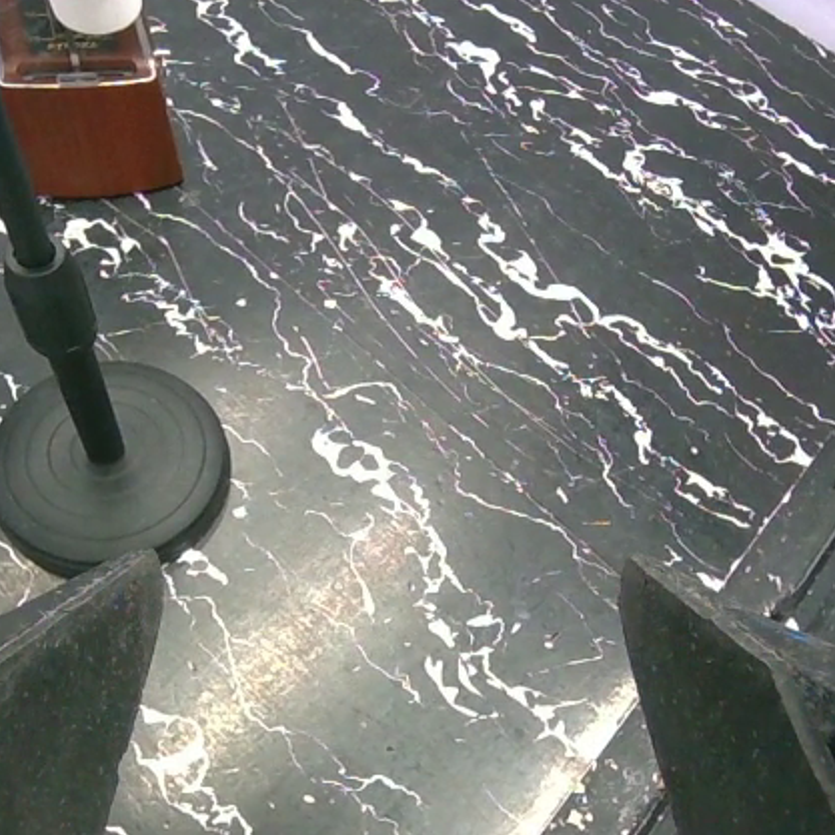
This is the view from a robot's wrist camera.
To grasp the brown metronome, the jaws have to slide left.
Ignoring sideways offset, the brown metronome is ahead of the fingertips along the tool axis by 33 centimeters.
